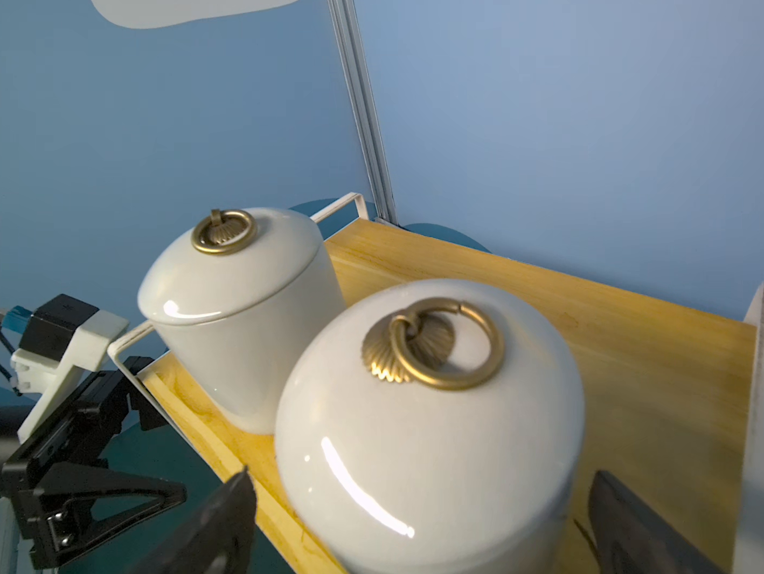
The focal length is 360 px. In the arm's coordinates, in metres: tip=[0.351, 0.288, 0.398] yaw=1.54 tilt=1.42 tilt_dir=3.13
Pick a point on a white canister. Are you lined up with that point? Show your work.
White canister: at (431, 426)
Spot straight below the gripper: (415, 498)
Offset right in the image ≈ 0.008 m
Offset up in the image ≈ -0.005 m (measured parallel to the ground, though from here the point appears above the landing spot)
Image right, in the arm's axes = (cos(yaw), sin(yaw)) = (cos(1.54), sin(1.54)) = (0.031, 1.000)
Image up, in the arm's axes = (-sin(yaw), cos(yaw)) = (-1.000, 0.031)
Move = offset right × image right + offset up × image up = 0.008 × (0.031, 1.000) + (-0.005) × (-1.000, 0.031) = (0.005, 0.008) m
Goal = tip + move = (0.351, 0.288) + (0.005, 0.008) = (0.356, 0.296) m
Distance to move = √(0.005² + 0.008²) = 0.009 m
Lined up (within 0.02 m)? 0.009 < 0.02, so yes
